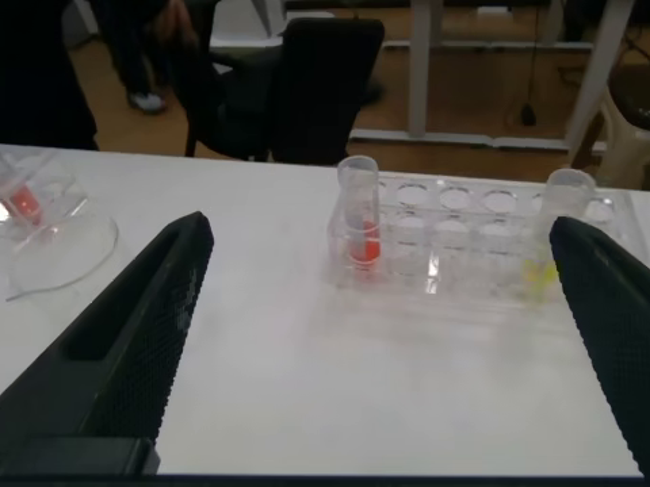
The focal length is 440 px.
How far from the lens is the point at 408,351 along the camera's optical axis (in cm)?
34.8

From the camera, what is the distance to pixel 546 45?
2.23 metres

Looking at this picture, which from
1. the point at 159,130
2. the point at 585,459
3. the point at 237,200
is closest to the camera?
the point at 585,459

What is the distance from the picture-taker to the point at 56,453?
0.07 metres

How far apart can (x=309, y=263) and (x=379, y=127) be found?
5.191 feet

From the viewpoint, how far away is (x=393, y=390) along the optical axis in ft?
1.07

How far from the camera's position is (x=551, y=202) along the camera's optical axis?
0.971ft

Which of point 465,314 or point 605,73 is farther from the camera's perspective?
point 605,73

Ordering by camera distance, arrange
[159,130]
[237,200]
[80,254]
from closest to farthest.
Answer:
1. [80,254]
2. [237,200]
3. [159,130]

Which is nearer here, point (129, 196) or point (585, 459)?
point (585, 459)

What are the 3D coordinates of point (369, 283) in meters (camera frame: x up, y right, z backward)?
(-0.036, 0.041, -0.400)

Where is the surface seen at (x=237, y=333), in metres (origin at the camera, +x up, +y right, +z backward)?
(-0.077, -0.074, -0.382)

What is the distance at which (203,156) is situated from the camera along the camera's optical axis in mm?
1905

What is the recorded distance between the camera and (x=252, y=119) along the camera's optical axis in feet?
3.41

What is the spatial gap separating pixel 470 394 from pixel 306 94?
79.5 centimetres

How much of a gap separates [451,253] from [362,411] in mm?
141

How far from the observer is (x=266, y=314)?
1.284ft

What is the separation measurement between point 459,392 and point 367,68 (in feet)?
2.82

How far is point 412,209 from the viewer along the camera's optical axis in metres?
0.36

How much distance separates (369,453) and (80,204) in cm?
43.8

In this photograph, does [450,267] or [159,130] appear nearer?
[450,267]

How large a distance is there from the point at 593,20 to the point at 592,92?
1217 mm

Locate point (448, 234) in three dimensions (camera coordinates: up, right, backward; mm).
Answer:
(7, 99, -345)
